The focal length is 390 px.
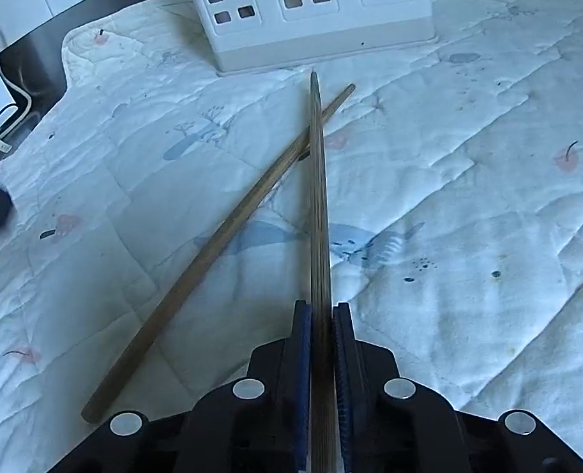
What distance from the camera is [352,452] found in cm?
6.8

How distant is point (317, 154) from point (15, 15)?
2.096 feet

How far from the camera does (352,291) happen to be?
5.61 inches

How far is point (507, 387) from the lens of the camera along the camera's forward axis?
3.96 inches

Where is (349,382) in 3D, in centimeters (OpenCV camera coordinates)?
(1.3, 3.4, 8.7)

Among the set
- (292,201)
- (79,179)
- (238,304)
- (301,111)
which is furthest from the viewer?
(79,179)

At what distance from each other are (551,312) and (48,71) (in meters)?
0.720

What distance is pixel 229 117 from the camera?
10.30 inches

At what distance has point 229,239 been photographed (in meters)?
0.178

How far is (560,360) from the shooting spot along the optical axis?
0.323 feet

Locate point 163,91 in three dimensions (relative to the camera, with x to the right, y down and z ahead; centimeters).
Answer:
(-12.2, -13.4, 33.8)

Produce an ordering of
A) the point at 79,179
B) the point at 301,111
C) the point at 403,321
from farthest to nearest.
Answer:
the point at 79,179, the point at 301,111, the point at 403,321

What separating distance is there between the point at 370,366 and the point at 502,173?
4.60 inches

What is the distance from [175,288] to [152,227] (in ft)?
0.173

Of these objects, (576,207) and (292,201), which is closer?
(576,207)

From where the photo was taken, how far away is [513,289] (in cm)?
12.1

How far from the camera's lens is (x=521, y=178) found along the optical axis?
0.500ft

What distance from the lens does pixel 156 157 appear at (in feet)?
0.827

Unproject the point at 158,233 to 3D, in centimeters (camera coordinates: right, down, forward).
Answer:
(-6.9, -0.1, 19.7)

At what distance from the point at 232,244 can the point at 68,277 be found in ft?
0.335

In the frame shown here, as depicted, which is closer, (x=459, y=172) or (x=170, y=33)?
(x=459, y=172)

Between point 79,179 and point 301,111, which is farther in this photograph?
point 79,179

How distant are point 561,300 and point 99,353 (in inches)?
7.30
